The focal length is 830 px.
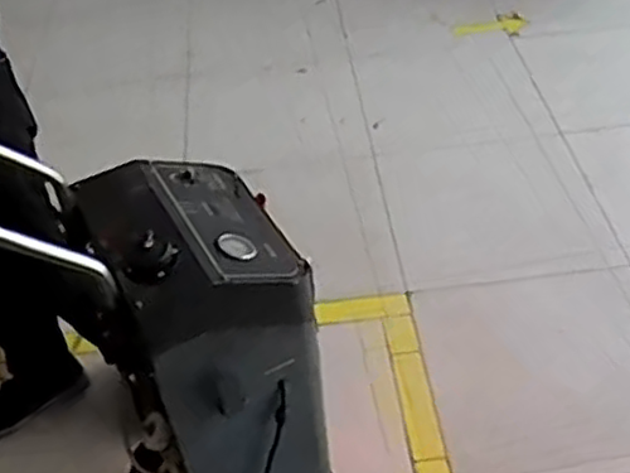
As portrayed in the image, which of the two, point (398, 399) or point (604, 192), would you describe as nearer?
point (398, 399)

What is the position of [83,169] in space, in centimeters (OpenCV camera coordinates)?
(-72.6, -20.8, 260.1)

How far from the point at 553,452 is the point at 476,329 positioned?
1.134ft

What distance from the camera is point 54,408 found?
6.307 ft

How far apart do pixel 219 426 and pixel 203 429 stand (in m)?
0.026

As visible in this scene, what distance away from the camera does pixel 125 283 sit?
107.6 cm

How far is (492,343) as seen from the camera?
207.4cm

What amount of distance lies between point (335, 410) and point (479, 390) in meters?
0.470

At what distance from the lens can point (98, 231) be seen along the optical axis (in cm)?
126.3

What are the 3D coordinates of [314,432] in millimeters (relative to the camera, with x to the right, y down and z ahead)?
(-1, 334, 1405)

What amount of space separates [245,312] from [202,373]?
0.129m

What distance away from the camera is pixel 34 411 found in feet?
6.256

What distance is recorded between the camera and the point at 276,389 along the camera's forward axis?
1.253m

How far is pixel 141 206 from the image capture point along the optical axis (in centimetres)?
123.6

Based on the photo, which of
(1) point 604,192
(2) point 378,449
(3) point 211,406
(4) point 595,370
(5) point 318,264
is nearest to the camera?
(3) point 211,406

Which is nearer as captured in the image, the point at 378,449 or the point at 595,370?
the point at 378,449

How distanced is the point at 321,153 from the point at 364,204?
20.9 centimetres

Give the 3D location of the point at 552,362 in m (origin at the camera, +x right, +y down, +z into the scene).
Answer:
(0.575, 0.306, 2.001)

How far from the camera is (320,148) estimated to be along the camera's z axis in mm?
2449

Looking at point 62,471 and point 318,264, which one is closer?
point 62,471

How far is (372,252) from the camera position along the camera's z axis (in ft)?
7.675

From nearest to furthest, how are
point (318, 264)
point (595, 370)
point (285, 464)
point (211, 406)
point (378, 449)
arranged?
point (211, 406) < point (285, 464) < point (378, 449) < point (595, 370) < point (318, 264)

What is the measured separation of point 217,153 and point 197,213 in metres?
1.288
